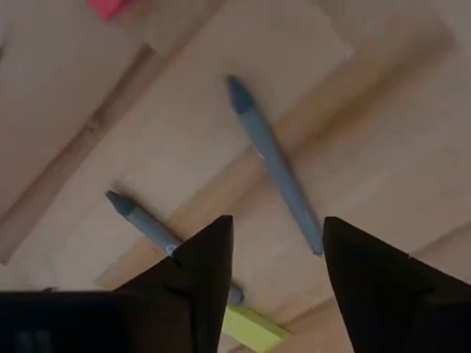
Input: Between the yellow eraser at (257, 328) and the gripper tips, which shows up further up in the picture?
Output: The gripper tips.
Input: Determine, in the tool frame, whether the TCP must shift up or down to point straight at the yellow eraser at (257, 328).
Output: Down.
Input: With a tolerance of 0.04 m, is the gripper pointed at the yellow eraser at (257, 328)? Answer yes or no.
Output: No.
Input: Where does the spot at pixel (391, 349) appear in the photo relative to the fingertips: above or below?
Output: Below.
